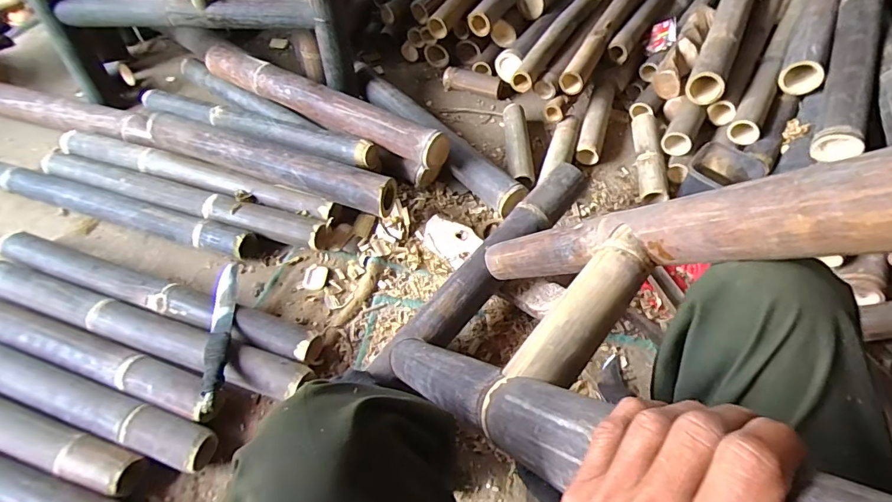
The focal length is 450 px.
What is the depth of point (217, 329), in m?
0.75
